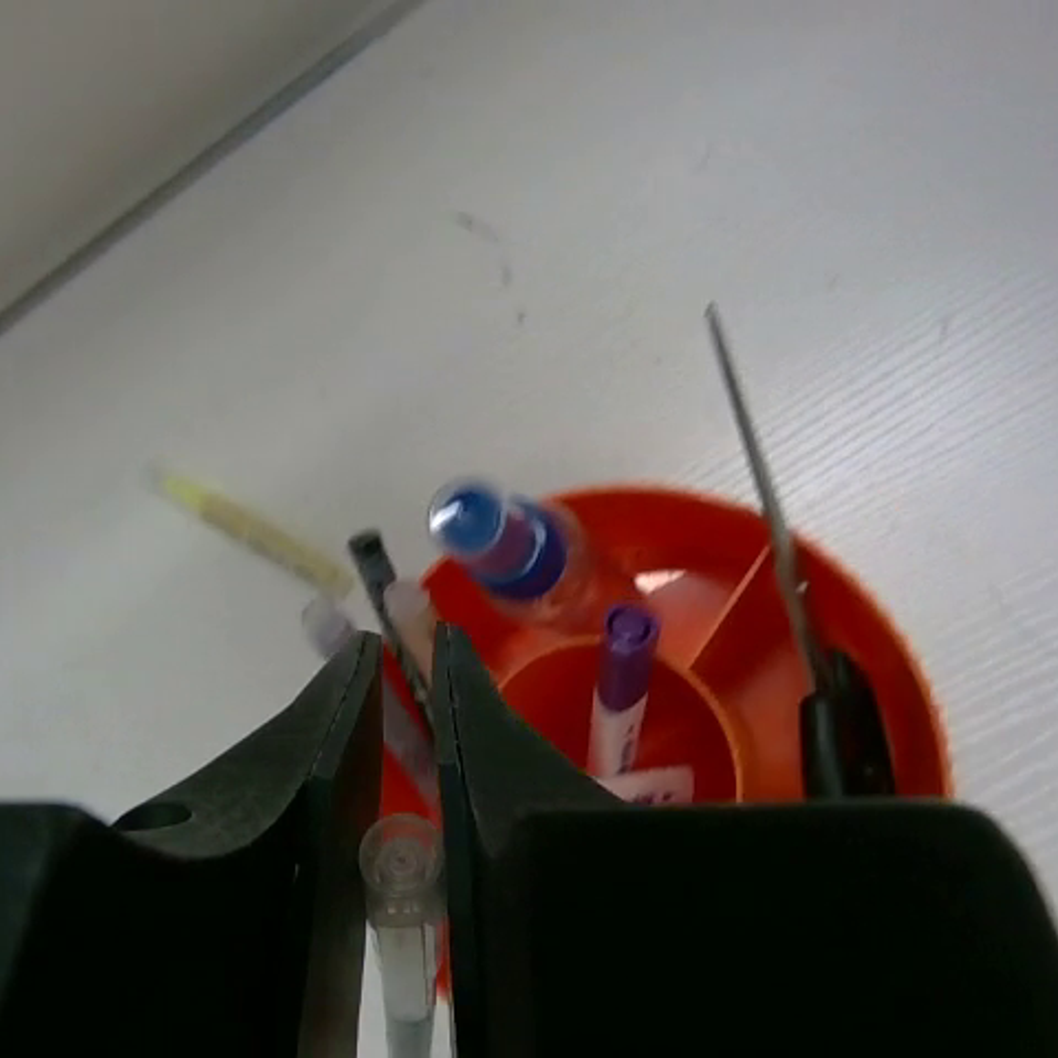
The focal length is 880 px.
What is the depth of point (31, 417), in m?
0.445
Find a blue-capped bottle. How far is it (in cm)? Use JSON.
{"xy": [521, 549], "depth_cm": 19.7}
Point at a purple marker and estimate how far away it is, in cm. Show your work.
Location: (629, 629)
Endpoints: (595, 687), (647, 695)
Apparent size = √((647 − 595)² + (695 − 687)²) = 53 px
Actual size ≈ 1.2 cm
Depth = focal length × actual size / apparent size = 880 × 1.2 / 53 = 19.9 cm
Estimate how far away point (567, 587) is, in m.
0.220
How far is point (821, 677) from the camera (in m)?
0.216
